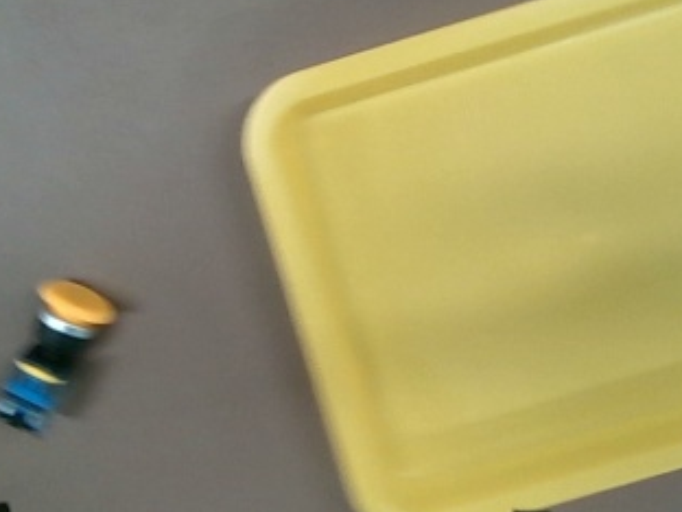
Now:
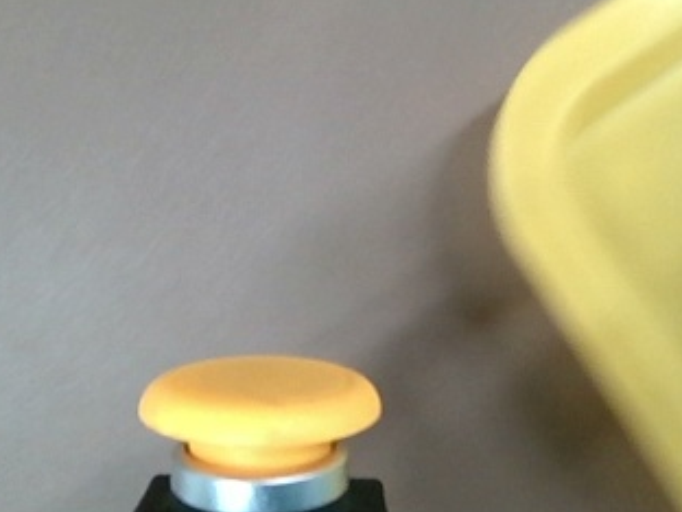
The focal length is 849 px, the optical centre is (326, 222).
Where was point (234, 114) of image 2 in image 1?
[145, 58]
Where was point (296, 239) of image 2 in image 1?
[159, 127]
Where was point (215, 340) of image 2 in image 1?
[107, 163]
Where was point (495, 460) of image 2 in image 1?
[223, 258]
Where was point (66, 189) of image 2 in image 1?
[53, 69]
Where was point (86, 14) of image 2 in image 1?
out of view
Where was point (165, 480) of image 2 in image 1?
on the gripper
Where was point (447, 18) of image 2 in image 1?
[261, 43]
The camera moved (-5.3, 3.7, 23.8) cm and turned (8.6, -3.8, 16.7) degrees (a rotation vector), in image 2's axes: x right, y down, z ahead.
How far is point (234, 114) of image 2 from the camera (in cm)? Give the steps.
Same point in image 1: (145, 58)
Lens distortion: small
With the camera's turn undone = (145, 58) rotated by (-8.6, 3.8, -16.7) degrees = (184, 236)
Shift in y = 236 − 114 = 122 px
Pixels from centre = 236 − 222 = 14 px
Depth = (focal length × move down − pixels from centre × move ahead) / shift = (849 × 3.7 − 14 × 23.8) / 122 = (3141.3 − 333.2) / 122 = 2808.1 / 122 = 23.0 cm
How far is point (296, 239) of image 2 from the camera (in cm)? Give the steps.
Same point in image 1: (159, 127)
Lens distortion: small
With the camera's turn undone = (159, 127) rotated by (-8.6, 3.8, -16.7) degrees = (215, 297)
Shift in x = 215 − 296 = -81 px
Pixels from centre = 215 − 326 = -111 px
Depth = (focal length × move right − pixels from centre × move ahead) / shift = (849 × (-5.3) − (-111) × 23.8) / (-81) = (-4499.7 − (-2641.8)) / (-81) = -1857.9 / (-81) = 22.9 cm
